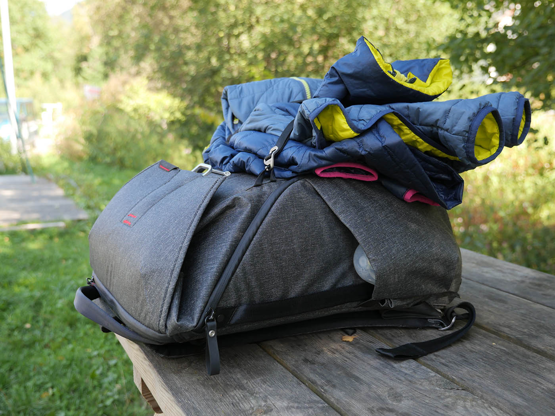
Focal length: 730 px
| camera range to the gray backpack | 84 cm |
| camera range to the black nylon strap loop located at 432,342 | 88 cm |
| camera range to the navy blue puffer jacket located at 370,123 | 83 cm |
